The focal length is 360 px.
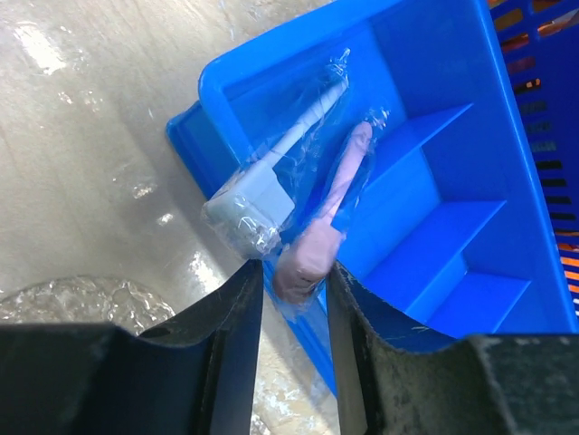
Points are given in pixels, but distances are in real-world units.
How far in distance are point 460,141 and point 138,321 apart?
0.26 m

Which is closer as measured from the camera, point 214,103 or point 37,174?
point 214,103

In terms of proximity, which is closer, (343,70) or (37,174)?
(37,174)

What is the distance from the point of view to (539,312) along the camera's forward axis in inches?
12.38

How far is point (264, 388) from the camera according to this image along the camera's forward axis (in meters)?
0.24

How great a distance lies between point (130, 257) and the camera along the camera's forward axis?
196mm

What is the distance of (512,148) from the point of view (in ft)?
0.82

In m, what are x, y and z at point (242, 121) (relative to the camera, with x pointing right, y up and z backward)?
(-0.034, 0.064, -0.224)

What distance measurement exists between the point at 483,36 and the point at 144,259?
0.25 m

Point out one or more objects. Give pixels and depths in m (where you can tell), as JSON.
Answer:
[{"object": "clear-wrapped toothbrush", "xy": [330, 194]}, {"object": "blue divided bin", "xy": [452, 227], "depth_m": 0.280}]

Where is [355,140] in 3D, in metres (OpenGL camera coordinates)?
(0.040, 0.055, -0.238)

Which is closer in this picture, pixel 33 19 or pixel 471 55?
pixel 33 19

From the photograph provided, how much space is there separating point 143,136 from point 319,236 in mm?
126

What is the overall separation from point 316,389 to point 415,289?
0.11 m

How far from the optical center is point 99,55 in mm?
184

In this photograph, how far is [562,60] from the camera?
0.725 ft

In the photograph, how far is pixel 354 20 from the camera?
0.550 ft

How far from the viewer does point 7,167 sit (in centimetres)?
16.7
